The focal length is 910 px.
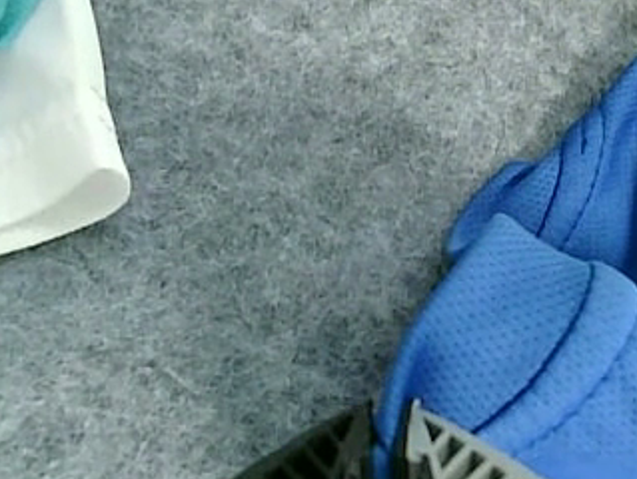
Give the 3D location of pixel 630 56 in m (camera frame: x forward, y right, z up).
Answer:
(0.185, 0.064, 0.038)

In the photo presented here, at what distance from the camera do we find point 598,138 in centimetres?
17.2

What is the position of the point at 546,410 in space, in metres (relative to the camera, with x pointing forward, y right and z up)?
(0.143, 0.037, -0.027)

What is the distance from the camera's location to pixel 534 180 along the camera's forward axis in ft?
0.56

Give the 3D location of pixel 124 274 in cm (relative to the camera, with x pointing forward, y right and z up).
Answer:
(16.1, -3.3, -0.6)

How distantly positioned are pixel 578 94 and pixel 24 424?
120mm

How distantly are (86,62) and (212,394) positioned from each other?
0.194 ft

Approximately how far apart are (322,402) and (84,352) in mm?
42

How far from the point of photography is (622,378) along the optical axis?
146mm

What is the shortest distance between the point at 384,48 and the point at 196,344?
0.216 feet

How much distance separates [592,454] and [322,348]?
5.1 centimetres

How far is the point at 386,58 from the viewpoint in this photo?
175 mm

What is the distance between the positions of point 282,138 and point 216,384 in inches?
1.81

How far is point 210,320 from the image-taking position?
163mm

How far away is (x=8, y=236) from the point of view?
154 mm

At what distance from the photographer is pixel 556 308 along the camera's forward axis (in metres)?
0.15

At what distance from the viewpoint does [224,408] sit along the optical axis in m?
0.16

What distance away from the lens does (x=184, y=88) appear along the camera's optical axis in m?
0.17
